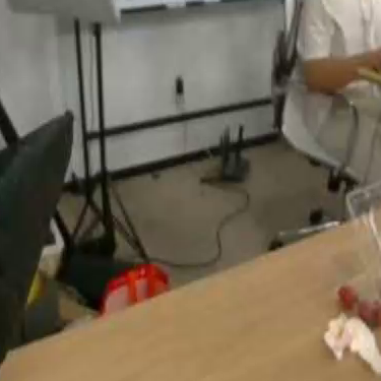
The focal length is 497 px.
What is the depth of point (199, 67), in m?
3.232
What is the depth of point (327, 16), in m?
2.025
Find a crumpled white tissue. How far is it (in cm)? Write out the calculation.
Position in the image: (355, 339)
Edges: (326, 330), (380, 350)
Apparent size = sqrt((380 - 326)^2 + (350 - 330)^2) = 58 px
True size ≈ 7.1 cm
Depth = focal length * true size / apparent size = 497 * 7.1 / 58 = 60.8 cm
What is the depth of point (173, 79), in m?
3.167
